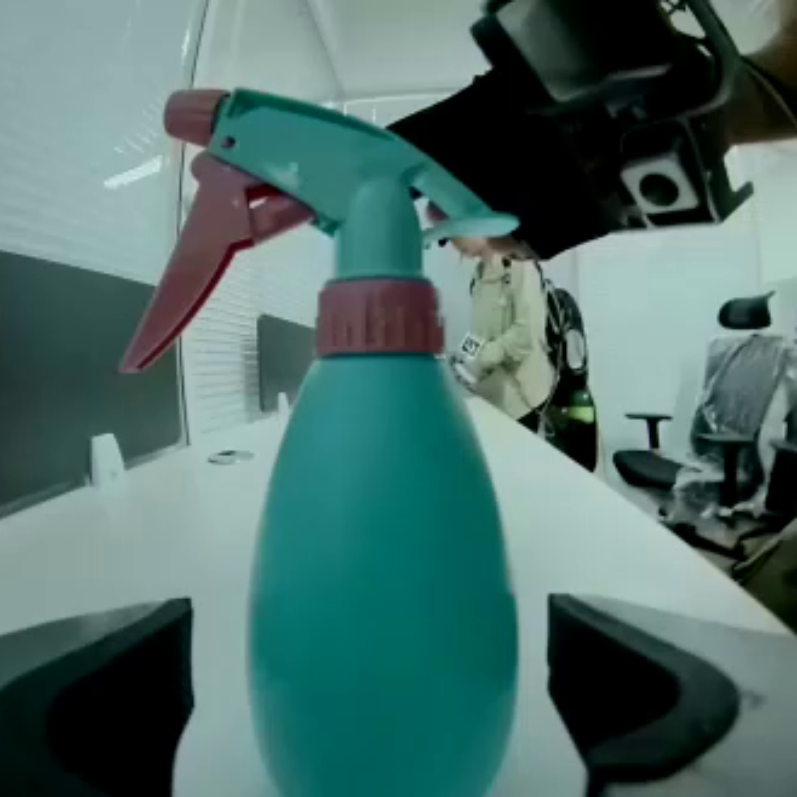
- how long the red collar is, in centimetres?
- 3.1 cm
- Taking depth into account, what's the distance between the spray bottle @ x=383, y=601 and the red collar @ x=383, y=318, in centimetres?
- 6.6 cm
